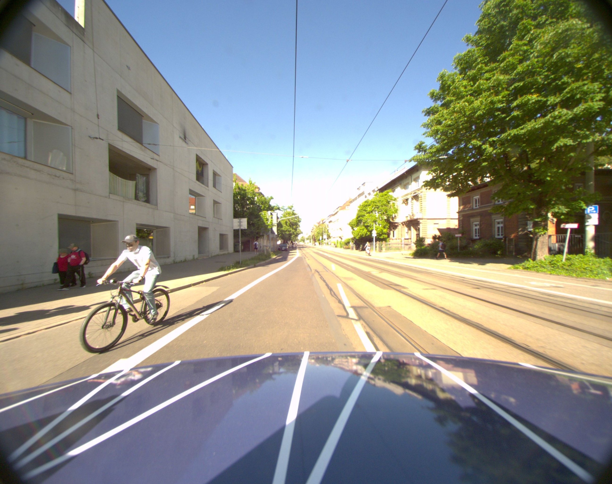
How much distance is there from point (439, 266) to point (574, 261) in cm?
579

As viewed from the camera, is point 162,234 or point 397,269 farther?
point 162,234

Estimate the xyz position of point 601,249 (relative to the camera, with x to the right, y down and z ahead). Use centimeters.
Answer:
(2412, 38, 1759)

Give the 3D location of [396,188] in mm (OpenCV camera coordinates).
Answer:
(16510, -10292, 39897)

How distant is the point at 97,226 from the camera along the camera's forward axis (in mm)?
10267

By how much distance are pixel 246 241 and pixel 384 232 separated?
25.8 m

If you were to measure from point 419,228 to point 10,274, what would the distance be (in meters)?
38.7

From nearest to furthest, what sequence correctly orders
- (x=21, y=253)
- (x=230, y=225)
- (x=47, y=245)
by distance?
(x=21, y=253), (x=47, y=245), (x=230, y=225)

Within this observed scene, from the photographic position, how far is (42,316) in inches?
211

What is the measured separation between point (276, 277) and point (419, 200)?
30.2m

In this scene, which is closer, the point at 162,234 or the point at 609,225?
the point at 162,234

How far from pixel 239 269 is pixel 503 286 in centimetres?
1312

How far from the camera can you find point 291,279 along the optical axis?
32.6ft

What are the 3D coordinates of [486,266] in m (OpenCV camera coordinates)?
(11.98, 1.46, 14.32)

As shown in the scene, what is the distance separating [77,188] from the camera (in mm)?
9051

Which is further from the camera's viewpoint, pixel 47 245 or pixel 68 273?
pixel 47 245

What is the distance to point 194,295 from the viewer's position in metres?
7.74

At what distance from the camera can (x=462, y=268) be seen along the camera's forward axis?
13.7 metres

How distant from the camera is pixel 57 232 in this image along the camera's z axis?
27.7 feet

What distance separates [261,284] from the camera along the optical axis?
9104mm

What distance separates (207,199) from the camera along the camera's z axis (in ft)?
71.8

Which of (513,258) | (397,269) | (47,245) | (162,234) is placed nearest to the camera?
(47,245)

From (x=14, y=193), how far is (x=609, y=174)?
122ft
